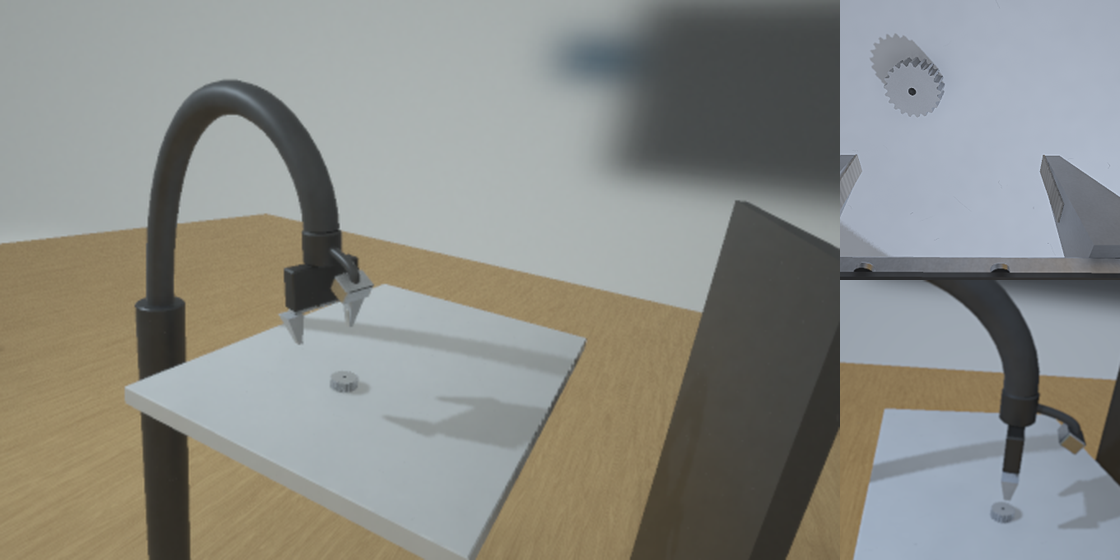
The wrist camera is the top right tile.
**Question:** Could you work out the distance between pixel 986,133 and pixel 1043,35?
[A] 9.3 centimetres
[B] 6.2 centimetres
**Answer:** [A] 9.3 centimetres

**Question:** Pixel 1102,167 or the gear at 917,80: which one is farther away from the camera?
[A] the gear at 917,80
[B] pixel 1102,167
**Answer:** [B] pixel 1102,167

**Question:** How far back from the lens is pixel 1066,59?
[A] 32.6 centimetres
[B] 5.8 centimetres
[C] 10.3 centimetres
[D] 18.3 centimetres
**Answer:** [D] 18.3 centimetres

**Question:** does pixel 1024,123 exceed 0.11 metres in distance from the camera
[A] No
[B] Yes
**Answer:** [B] Yes

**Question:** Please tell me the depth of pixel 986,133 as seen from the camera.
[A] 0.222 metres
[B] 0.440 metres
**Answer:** [A] 0.222 metres

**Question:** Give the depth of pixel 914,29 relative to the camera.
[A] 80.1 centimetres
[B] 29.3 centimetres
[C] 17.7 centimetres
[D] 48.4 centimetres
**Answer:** [C] 17.7 centimetres

